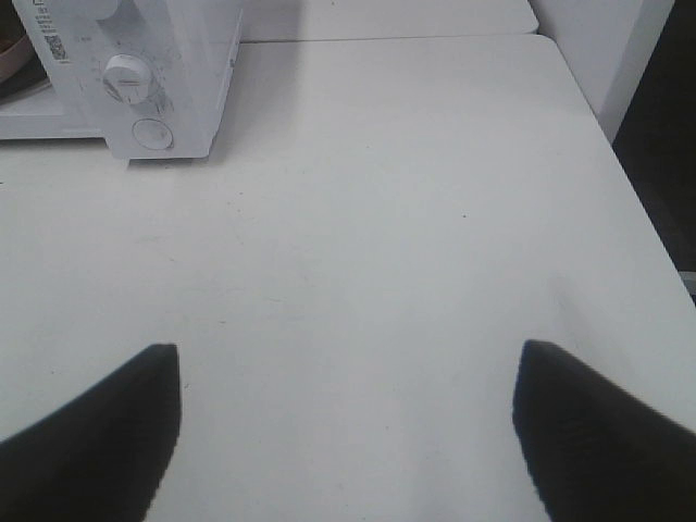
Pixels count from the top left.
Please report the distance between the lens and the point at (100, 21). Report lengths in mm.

I'd estimate 422 millimeters.

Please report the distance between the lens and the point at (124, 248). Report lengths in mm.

I'd estimate 471 millimeters.

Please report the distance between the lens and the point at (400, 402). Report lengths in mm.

I'd estimate 370 millimeters.

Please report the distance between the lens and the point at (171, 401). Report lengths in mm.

I'd estimate 113 millimeters.

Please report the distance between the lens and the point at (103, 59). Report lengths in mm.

I'd estimate 447 millimeters.

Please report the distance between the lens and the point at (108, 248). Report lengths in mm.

I'd estimate 472 millimeters.

